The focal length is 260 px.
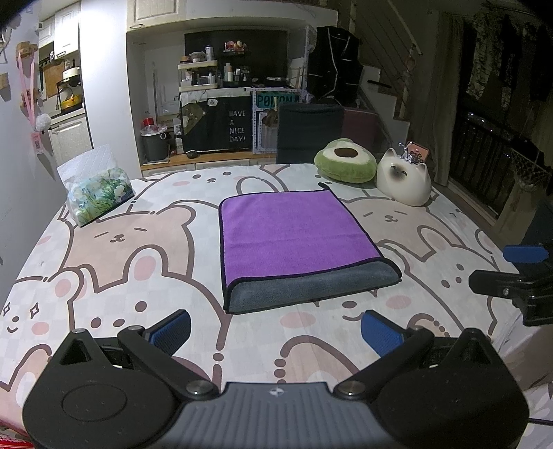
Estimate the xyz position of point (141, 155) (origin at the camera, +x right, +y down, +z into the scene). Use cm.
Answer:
(-118.9, -85.8, 195.1)

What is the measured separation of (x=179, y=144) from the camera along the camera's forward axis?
2091 mm

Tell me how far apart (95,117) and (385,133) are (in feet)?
8.816

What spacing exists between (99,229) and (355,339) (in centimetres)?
57.2

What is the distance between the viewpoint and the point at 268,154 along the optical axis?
2185mm

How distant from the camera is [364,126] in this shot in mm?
1910

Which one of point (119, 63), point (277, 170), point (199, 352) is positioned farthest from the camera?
point (119, 63)

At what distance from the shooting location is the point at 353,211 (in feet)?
1.914

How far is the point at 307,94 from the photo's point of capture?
6.018ft

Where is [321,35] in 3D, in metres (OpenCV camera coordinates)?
(0.361, -1.719, 1.476)

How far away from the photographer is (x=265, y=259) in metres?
0.441

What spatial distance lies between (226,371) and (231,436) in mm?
279

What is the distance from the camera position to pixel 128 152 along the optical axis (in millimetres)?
1856

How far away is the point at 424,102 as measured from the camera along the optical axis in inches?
89.62

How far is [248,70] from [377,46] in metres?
1.193

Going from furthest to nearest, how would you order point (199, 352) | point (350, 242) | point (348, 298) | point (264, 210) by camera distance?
point (264, 210) > point (350, 242) > point (348, 298) > point (199, 352)

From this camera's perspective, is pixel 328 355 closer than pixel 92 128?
Yes

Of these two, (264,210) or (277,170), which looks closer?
(264,210)

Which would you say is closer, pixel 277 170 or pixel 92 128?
pixel 277 170

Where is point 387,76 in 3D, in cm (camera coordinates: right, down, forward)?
(103.6, -163.3, 181.2)

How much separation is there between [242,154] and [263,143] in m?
0.217

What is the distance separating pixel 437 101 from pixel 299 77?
5.854ft

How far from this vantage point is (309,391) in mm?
59
